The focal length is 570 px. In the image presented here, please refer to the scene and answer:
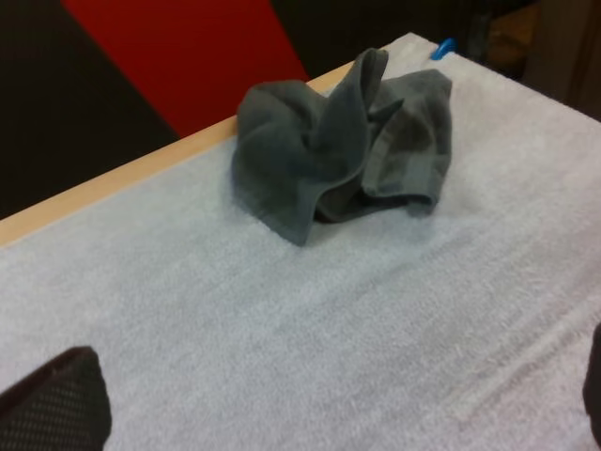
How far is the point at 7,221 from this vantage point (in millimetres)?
630

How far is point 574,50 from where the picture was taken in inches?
51.68

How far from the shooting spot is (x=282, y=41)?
1.180 meters

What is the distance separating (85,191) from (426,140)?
1.276ft

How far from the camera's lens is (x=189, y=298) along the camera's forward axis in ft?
1.801

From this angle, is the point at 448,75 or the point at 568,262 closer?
the point at 568,262

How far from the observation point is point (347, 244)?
0.583m

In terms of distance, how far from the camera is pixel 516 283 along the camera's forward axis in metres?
0.534

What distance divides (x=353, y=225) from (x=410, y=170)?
82 mm

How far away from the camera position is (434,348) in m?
0.494

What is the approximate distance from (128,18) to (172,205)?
1.595 feet

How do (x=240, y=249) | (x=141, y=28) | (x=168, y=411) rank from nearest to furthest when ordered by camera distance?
(x=168, y=411) → (x=240, y=249) → (x=141, y=28)

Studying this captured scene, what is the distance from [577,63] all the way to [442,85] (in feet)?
2.728

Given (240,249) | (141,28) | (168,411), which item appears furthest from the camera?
(141,28)

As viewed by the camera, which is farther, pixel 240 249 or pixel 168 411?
pixel 240 249

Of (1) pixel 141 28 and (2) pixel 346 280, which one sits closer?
(2) pixel 346 280

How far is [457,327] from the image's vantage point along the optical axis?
0.506 metres

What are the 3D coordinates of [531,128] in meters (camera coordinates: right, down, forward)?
(0.256, -0.126, 0.676)

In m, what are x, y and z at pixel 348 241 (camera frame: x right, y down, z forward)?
(0.037, 0.006, 0.588)

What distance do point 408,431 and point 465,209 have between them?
0.844ft

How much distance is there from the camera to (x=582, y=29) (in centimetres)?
126.1

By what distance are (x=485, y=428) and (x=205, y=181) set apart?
0.393 m

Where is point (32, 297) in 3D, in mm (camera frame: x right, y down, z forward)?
(-263, 58, 541)
